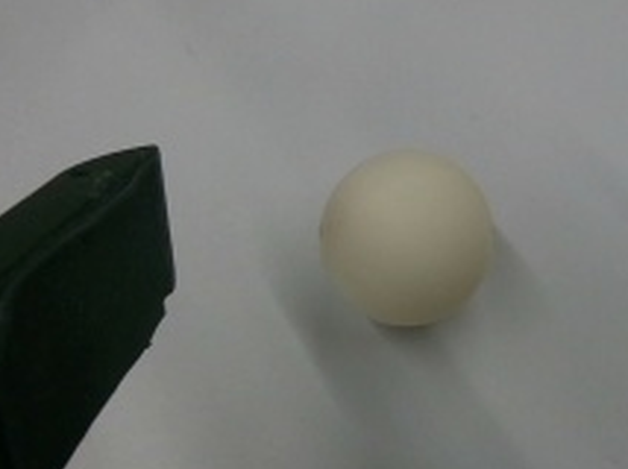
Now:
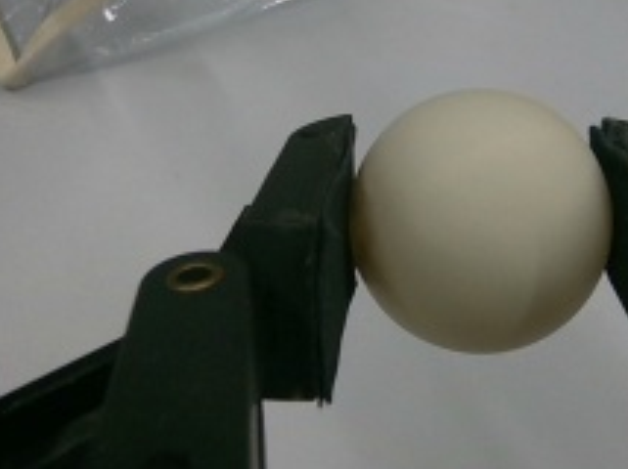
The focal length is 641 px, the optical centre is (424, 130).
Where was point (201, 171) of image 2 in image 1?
[219, 47]
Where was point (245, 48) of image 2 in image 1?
out of view
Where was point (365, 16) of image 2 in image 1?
out of view
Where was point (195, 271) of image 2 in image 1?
on the gripper
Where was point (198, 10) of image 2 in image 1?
out of view
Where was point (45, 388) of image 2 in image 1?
on the gripper
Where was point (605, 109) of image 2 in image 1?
out of view
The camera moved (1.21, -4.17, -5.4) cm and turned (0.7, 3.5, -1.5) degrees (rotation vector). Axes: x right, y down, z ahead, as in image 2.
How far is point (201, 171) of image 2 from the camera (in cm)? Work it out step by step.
In image 1: (219, 47)
Lens distortion: small
With the camera's turn undone = (219, 47) rotated by (-0.7, -3.5, 1.5) degrees = (178, 47)
Parallax in y = 47 - 171 = -124 px
Pixels from centre = 47 - 130 = -83 px
Depth = (focal length × move down - pixels from centre × move ahead) / parallax = (641 × (-4.17) - (-83) × (-5.4)) / (-124) = (-2672.97 - 448.2) / (-124) = -3121.17 / (-124) = 25.2 cm
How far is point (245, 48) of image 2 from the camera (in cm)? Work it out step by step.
In image 1: out of view, so can't triangulate
Depth by eye ≈ 28.9 cm
